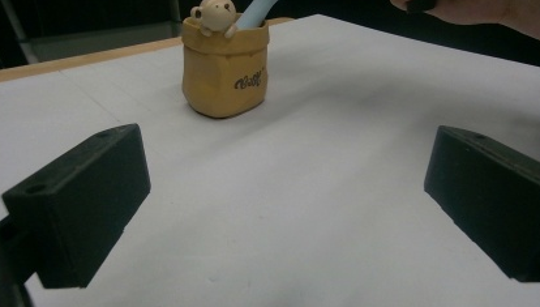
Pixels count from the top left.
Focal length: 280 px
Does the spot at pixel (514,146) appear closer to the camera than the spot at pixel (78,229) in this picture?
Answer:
no
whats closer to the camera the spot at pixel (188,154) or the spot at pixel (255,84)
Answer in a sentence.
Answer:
The spot at pixel (188,154) is closer.
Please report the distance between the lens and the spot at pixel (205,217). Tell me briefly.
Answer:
Estimated at 7 inches.
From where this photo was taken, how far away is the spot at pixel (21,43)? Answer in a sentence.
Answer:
It's roughly 49 inches from the lens.
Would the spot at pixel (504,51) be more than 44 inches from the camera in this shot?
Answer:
no
